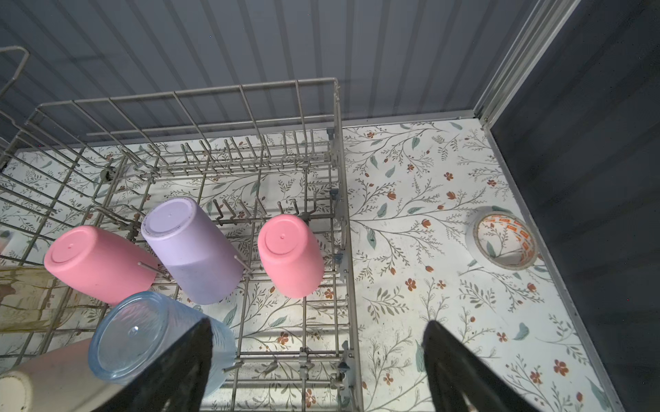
- Tell me which way, left or right, the TCP should go for the pink cup at column 92, row 259.
- To grasp the pink cup at column 92, row 259, the jaws have to slide left.
- how far sideways is the tape roll at column 500, row 242 from the tool tip
(in inches) Round it.
- The left-right offset of the tape roll at column 500, row 242 with respect to the end effector is 12 inches to the right.
- What is the forward (approach-axis) distance from the jaw tips to the pink cup at column 92, row 259? (in inches) Round it.
- Ignoring sideways offset, the pink cup at column 92, row 259 is ahead of the fingertips along the gripper's axis by 6 inches.
